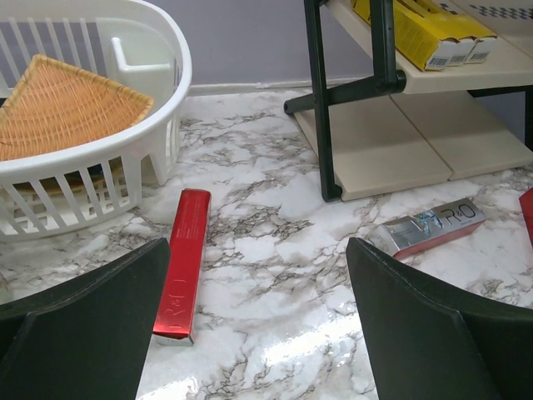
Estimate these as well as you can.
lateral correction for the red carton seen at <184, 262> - Left.
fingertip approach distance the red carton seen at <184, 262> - 4.3 inches.
